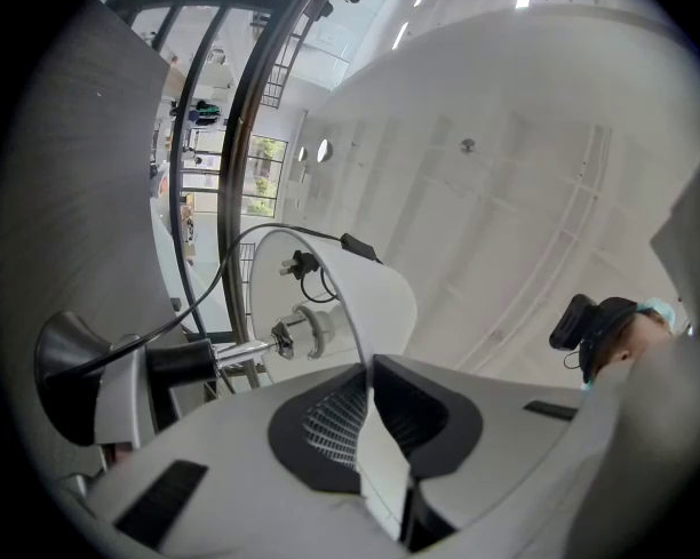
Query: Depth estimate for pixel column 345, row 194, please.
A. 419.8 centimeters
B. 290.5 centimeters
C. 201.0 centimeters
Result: A
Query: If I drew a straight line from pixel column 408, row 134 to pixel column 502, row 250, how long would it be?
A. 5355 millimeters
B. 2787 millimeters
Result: B
